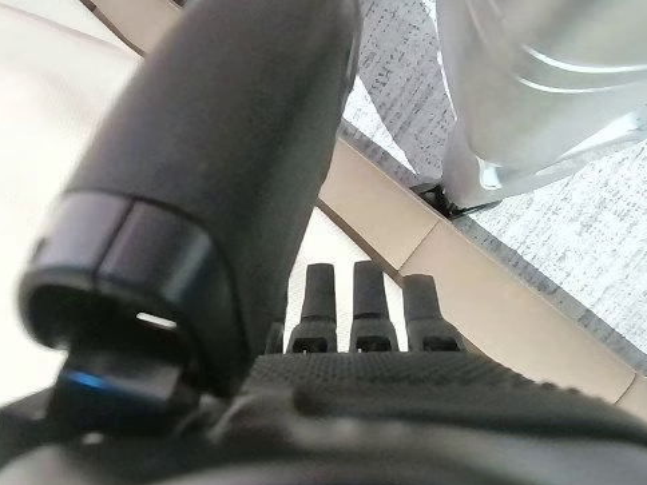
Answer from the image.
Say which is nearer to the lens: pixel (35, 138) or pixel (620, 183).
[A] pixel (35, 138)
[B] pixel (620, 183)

[A] pixel (35, 138)

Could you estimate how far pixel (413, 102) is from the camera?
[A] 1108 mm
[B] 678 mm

[B] 678 mm

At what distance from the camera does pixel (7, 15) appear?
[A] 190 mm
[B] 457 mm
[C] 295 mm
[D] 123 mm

[C] 295 mm

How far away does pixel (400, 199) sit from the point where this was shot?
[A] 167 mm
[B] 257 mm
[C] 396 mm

[C] 396 mm

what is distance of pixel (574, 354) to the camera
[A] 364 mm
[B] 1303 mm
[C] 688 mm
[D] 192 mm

[A] 364 mm

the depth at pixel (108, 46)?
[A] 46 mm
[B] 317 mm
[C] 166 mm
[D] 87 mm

[B] 317 mm

